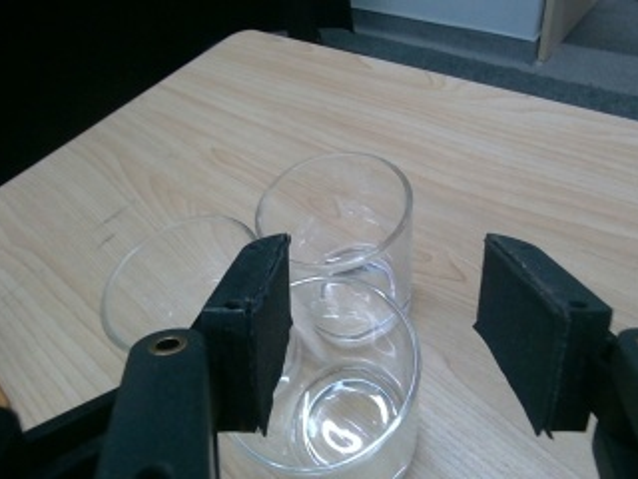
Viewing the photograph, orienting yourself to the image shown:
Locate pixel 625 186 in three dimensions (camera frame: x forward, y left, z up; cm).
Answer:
(26.9, -20.1, 3.5)

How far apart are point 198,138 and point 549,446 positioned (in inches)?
14.31

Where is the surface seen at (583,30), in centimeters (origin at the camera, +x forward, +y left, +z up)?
(139.1, -89.3, 70.4)

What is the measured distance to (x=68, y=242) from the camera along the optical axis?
0.358 m

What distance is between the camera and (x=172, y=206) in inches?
14.11

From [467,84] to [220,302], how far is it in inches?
14.47

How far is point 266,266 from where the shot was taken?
87 mm

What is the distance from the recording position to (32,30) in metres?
0.883

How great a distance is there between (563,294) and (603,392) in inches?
0.65

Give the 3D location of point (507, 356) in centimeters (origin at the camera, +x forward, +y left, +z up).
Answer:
(8.7, -3.9, -2.4)

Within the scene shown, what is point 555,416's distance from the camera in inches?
2.82

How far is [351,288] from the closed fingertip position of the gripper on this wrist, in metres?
0.065

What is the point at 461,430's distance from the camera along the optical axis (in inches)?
8.00

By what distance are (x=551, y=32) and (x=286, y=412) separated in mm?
1506

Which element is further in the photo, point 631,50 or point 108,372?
point 631,50

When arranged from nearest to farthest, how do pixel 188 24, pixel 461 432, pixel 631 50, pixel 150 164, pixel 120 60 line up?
pixel 461 432, pixel 150 164, pixel 120 60, pixel 188 24, pixel 631 50

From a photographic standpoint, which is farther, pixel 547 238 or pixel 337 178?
pixel 547 238

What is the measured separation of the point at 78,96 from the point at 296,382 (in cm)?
99.6

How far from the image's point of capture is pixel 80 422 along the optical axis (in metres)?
0.064

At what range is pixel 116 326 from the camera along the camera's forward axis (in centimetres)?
18.7

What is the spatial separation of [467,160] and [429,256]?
0.303 ft

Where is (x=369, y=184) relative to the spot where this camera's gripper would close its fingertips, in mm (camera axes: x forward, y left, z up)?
(103, -9, 34)

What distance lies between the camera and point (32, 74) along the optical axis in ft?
2.962

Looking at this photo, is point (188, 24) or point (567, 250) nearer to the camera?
point (567, 250)

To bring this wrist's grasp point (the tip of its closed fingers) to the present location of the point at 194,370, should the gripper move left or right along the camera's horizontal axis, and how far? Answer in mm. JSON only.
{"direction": "left", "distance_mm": 34}

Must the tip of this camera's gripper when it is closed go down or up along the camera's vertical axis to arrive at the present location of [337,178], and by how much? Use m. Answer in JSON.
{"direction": "up", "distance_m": 0.038}

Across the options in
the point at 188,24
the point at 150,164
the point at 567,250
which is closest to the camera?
the point at 567,250
